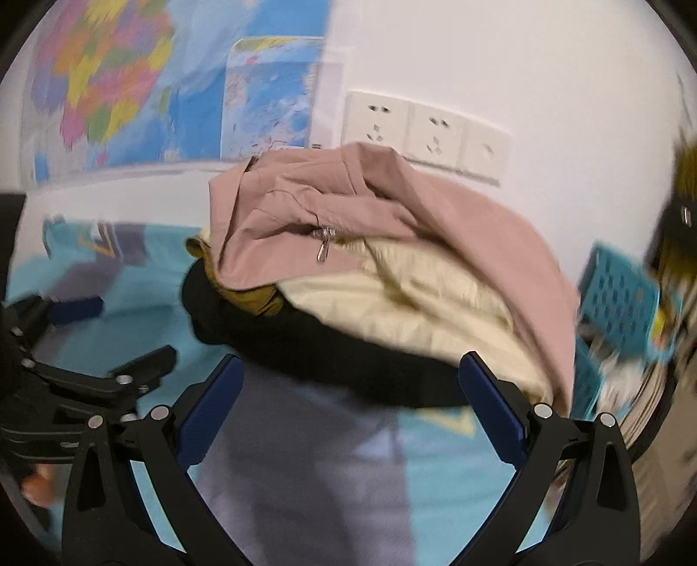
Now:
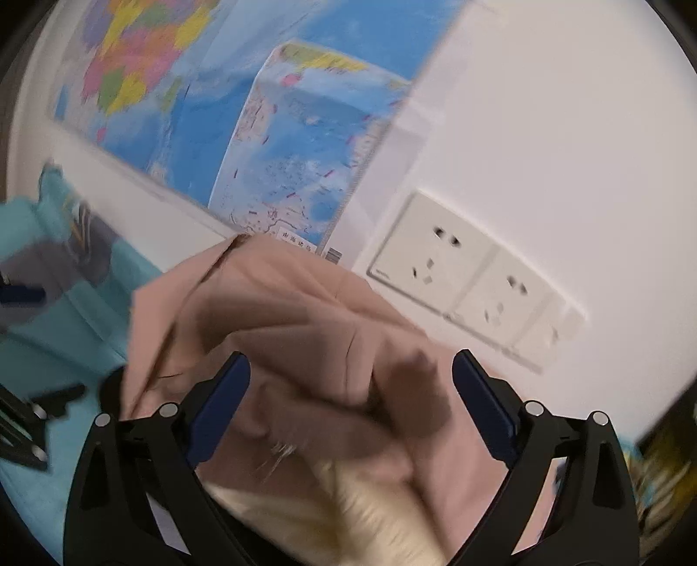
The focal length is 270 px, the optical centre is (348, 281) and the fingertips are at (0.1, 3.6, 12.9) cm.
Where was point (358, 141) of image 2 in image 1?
[306, 79]
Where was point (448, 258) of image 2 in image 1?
[385, 121]
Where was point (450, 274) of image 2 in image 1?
[391, 130]
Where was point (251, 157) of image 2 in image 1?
[242, 113]
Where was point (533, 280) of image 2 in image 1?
[448, 115]
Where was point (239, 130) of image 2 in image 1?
[227, 101]
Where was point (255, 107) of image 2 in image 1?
[234, 84]
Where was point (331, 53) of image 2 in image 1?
[269, 38]
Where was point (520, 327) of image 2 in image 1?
[458, 150]
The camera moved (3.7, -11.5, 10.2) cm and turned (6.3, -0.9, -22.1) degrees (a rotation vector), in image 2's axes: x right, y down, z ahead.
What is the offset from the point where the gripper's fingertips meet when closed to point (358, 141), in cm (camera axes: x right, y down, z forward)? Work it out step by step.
In image 1: (306, 79)
Lens distortion: too large to triangulate
Depth by eye ~ 18.6 cm
Right of the camera ~ 0.8 cm
Down from the camera ~ -10.7 cm
Offset = (right, down, depth) - fingertips = (0.8, -10.7, 18.6) - (0.1, 3.6, 12.9) = (0.7, -14.3, 5.7) cm
If I closed now, would that point be between the fingertips? no
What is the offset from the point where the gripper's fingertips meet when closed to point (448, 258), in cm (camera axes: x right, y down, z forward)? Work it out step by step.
In image 1: (385, 121)
Lens distortion: too large to triangulate
Depth by eye ~ 20.5 cm
Right of the camera ~ 8.0 cm
Down from the camera ~ -1.8 cm
Offset = (right, down, depth) - fingertips = (8.0, -1.8, 20.5) - (0.1, 3.6, 12.9) = (7.9, -5.4, 7.6) cm
If I closed now, would that point be between the fingertips? no
